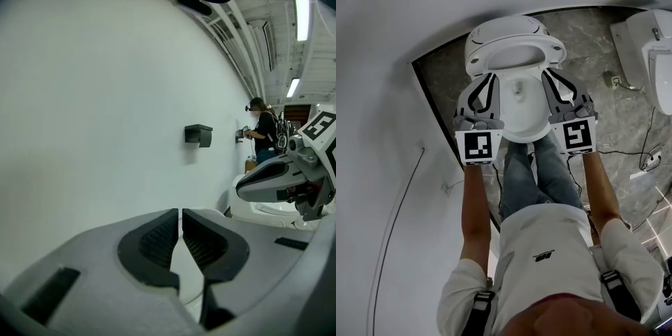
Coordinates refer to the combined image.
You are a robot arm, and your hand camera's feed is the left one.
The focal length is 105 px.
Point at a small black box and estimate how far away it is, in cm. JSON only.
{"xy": [197, 134], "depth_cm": 57.7}
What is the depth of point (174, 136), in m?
0.570
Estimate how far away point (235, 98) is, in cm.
144.6
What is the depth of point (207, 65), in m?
0.824
